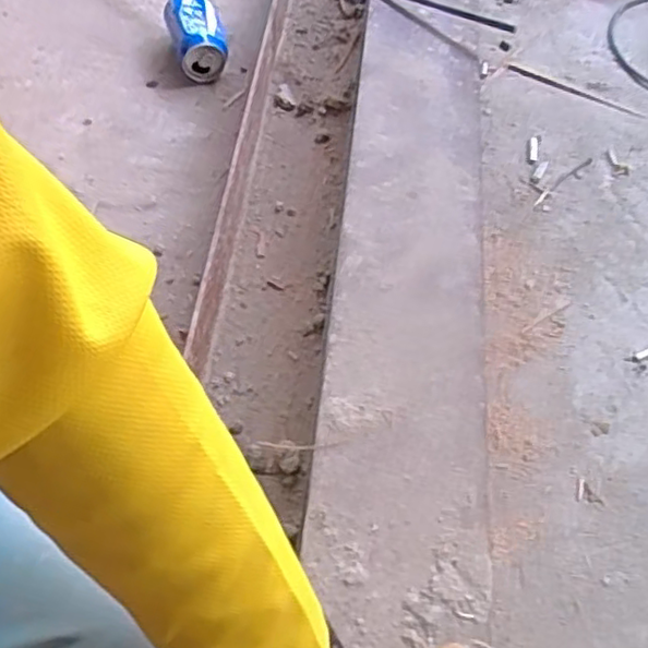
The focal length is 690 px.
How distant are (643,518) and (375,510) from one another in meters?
0.27

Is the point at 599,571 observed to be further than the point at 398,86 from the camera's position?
No

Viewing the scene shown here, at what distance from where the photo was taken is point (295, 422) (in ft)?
1.96

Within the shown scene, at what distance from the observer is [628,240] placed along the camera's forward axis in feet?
2.41

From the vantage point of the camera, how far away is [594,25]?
0.95m

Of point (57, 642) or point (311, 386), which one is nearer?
point (57, 642)

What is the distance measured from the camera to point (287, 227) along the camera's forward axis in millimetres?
702

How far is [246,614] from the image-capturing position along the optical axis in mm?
262

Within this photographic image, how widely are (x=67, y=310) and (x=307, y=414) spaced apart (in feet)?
1.40

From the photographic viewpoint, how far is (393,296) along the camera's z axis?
533mm

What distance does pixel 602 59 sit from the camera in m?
0.91

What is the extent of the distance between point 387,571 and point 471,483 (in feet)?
0.26

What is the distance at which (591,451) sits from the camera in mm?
608

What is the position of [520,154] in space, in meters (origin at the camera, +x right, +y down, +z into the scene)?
(0.237, -0.204, 0.811)

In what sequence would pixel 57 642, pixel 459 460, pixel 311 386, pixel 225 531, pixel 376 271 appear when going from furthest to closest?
pixel 311 386 > pixel 376 271 > pixel 459 460 > pixel 57 642 > pixel 225 531

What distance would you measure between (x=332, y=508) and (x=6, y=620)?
0.615ft

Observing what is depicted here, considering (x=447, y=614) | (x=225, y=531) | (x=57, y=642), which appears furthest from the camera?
(x=447, y=614)

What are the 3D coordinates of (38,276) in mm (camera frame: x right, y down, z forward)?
(-70, -12, 175)

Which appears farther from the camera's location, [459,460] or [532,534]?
[532,534]

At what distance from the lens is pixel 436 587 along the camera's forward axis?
1.375 ft

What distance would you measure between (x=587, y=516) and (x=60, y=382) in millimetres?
505

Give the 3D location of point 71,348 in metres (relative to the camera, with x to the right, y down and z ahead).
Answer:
(-0.066, 0.006, 0.187)

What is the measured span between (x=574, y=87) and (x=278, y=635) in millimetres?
821
